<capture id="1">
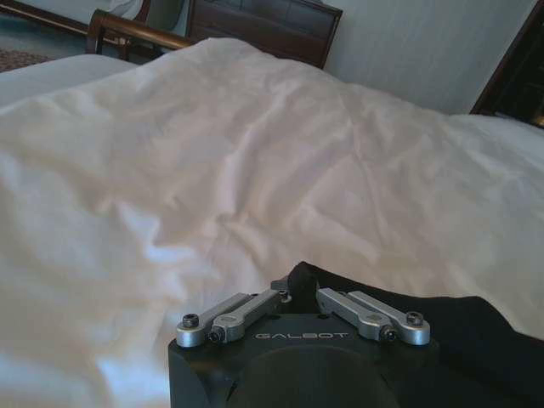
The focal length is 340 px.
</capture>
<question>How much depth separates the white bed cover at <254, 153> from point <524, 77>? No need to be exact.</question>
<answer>Around 231 centimetres deeper.</answer>
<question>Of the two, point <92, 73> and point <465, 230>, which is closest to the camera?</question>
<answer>Point <465, 230> is closer to the camera.</answer>
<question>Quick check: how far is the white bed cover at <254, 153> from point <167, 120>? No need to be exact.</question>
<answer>approx 14 centimetres</answer>
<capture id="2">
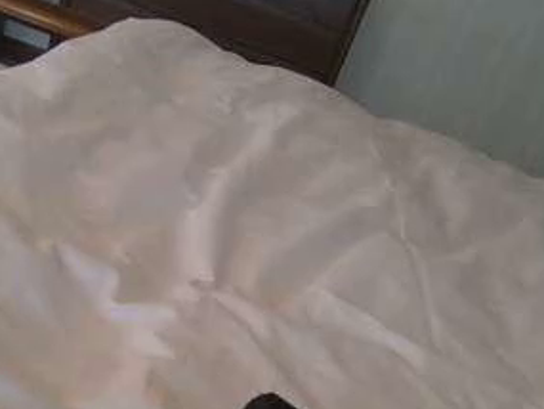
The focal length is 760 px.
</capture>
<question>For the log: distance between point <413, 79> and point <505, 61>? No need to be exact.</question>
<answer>My estimate is 39 centimetres.</answer>
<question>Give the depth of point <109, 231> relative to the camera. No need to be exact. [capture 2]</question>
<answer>Estimated at 55 centimetres.</answer>
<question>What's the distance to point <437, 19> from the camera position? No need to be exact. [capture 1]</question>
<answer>Approximately 286 centimetres.</answer>
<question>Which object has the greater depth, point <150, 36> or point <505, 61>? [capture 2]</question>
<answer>Point <505, 61> is deeper.</answer>
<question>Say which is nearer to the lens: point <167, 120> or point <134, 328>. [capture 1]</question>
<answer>Pretty sure it's point <134, 328>.</answer>
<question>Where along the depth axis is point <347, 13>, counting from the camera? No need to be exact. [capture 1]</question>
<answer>About 288 centimetres.</answer>
